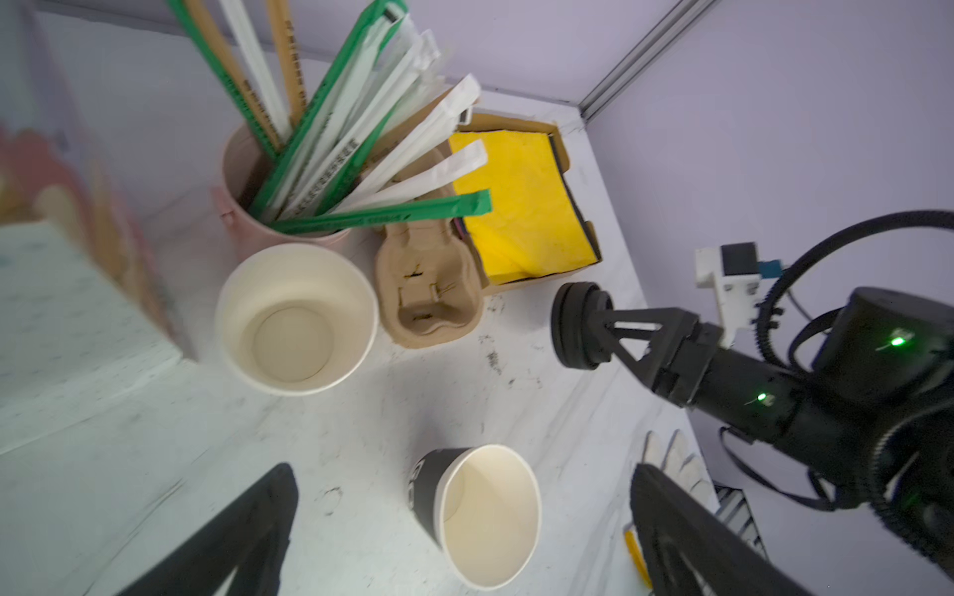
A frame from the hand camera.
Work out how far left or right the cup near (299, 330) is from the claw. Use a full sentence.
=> The arm's lateral step to align the jaws with the cup near (299, 330) is 15.0 centimetres to the left.
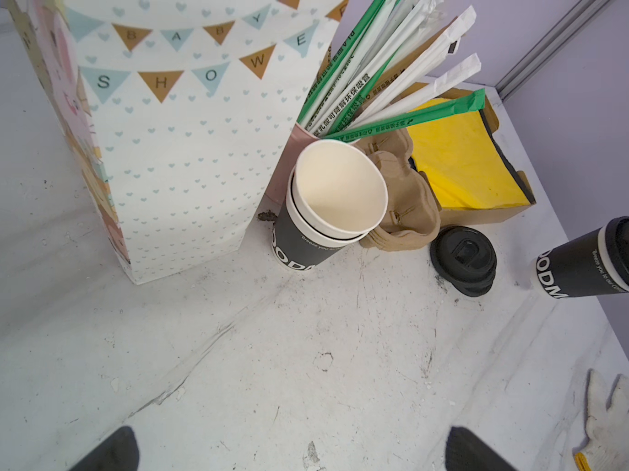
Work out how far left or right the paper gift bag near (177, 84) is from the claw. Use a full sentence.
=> The arm's lateral step to align the jaws with the paper gift bag near (177, 84) is 4.9 centimetres to the left.
